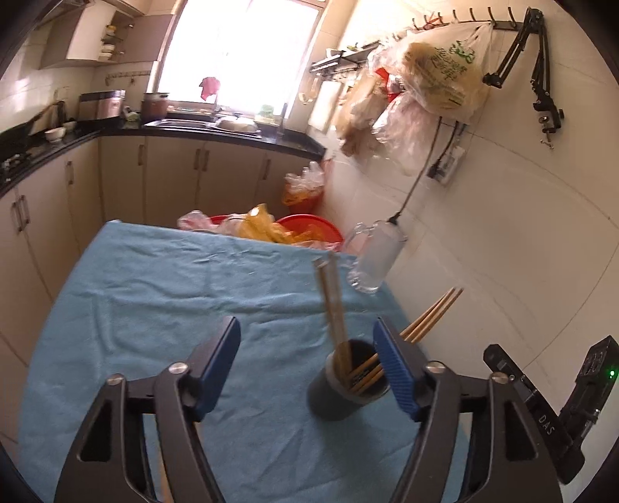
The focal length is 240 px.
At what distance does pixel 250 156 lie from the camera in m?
1.258

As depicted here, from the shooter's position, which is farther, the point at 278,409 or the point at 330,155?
the point at 330,155

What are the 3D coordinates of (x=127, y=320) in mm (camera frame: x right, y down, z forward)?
(-273, 95, 274)

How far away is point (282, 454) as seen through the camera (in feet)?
0.696

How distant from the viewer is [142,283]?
34.0 centimetres

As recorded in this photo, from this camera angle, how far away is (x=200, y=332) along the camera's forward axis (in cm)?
31.7

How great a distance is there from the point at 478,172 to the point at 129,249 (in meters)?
0.800

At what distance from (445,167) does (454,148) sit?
6.4 centimetres

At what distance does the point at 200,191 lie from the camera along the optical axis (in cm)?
130.6

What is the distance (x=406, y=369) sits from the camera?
7.7cm

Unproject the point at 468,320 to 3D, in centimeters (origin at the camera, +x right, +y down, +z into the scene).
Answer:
(37.4, 14.6, 44.7)

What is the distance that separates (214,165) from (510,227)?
4.541 ft

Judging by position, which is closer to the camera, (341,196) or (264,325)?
(264,325)

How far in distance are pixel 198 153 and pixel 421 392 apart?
1433 mm

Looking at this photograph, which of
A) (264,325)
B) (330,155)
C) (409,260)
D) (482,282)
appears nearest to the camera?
(264,325)

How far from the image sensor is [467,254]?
1.556ft

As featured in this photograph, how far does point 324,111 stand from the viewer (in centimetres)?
133.1
